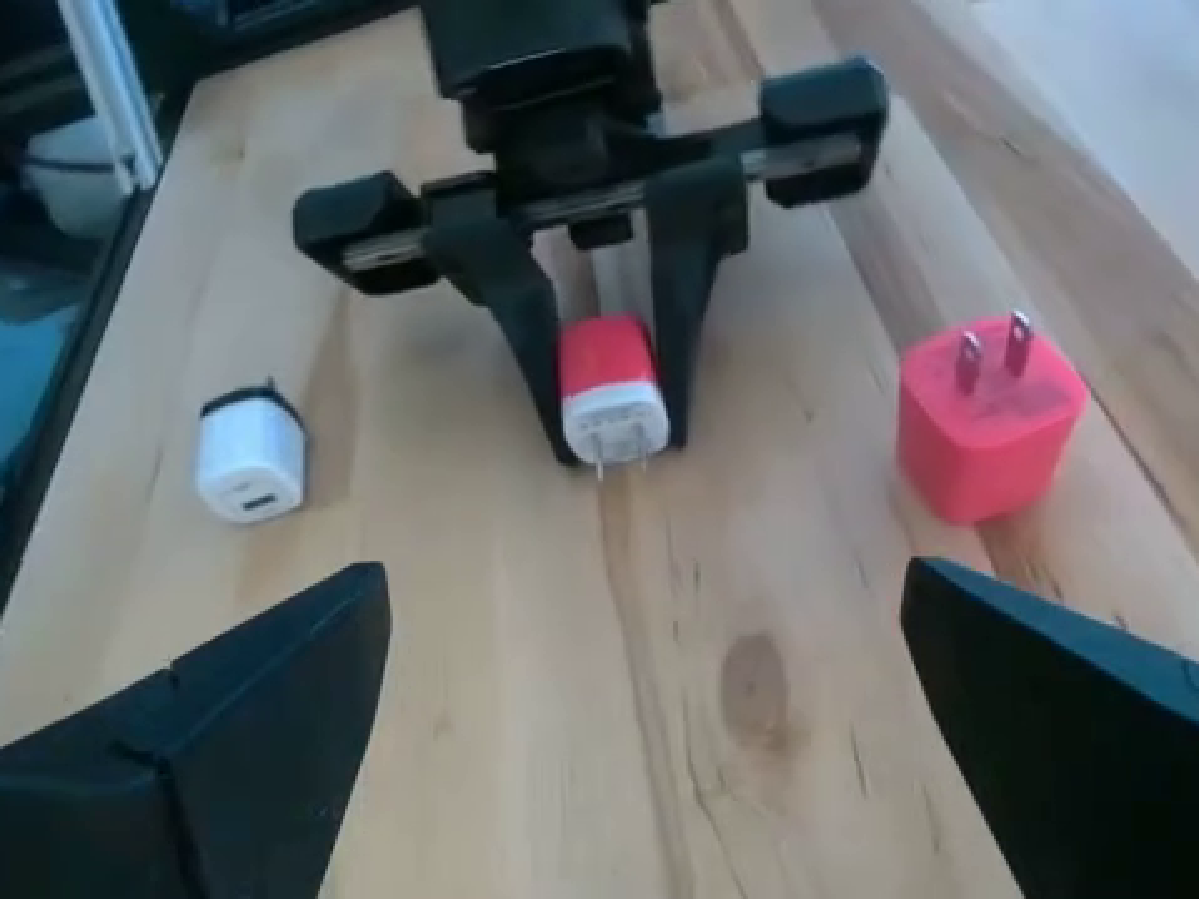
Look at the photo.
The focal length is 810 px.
Planning a pinch grasp on the red adapter located at 989,411: how wide is it? [metres] Tell me briefly.
=> Around 0.046 meters, I'd say.
Compared to 0.02 meters, is the white adapter located at 251,424 wider? Yes or no?
=> yes
How far off is the red adapter located at 989,411 from whoever took this picture? [metres] Tell me briefly.
=> Depth: 0.187 meters.
What's the distance between the red adapter located at 989,411 and the white adapter located at 251,424? [metres] Tell me briefly.
=> Close to 0.217 meters.
